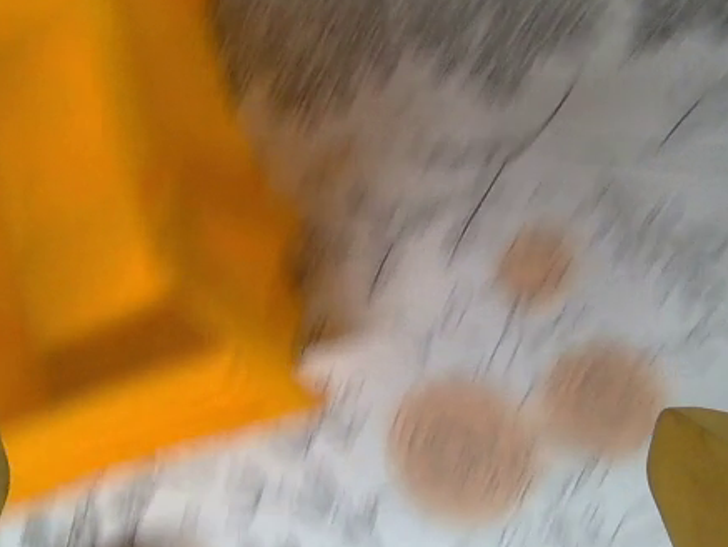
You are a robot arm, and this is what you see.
[INFO] the orange bin at pixel (39,232) L-R distance from jaws: Left 103 millimetres.
[INFO] the orange bin at pixel (39,232) along-axis distance ahead of gripper: 140 millimetres.
